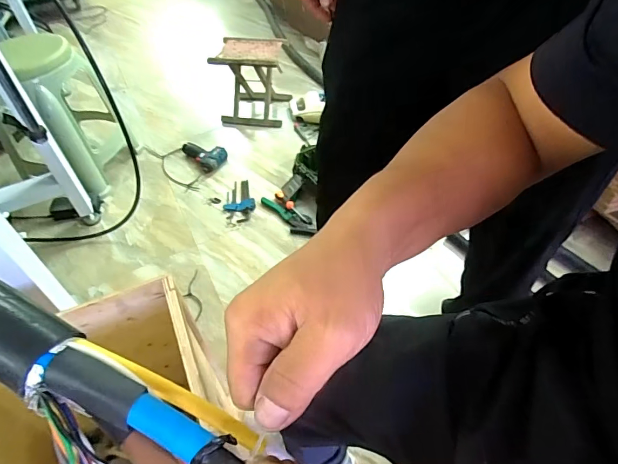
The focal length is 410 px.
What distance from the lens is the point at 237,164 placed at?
169.3 centimetres

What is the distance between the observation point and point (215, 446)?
7.40 inches

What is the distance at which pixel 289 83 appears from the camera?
2156 millimetres

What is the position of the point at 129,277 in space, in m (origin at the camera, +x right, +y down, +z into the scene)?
(-0.574, 0.145, 1.323)

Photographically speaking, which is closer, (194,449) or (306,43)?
(194,449)

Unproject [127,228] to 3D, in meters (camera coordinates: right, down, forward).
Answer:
(-0.644, -0.011, 1.468)

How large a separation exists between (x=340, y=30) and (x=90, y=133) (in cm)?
172.8

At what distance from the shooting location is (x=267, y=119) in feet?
6.222

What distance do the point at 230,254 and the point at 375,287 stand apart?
1169 mm

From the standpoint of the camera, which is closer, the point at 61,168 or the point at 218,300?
the point at 218,300

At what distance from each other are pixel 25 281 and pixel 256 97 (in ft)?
4.951

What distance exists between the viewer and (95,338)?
690 mm

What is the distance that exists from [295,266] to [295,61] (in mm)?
2194

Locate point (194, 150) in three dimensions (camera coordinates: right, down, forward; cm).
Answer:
(-48.2, -34.3, 174.6)

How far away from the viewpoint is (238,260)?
4.335 ft

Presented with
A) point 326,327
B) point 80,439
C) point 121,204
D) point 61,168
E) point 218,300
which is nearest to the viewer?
point 326,327

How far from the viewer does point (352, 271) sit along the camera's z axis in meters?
0.198

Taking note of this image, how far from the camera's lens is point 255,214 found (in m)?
1.463

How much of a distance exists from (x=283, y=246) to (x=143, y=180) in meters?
0.689

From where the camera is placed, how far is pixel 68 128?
1485 mm

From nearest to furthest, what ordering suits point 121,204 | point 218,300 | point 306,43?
point 218,300
point 121,204
point 306,43

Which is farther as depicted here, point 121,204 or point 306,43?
point 306,43

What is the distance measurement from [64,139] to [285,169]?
804 mm
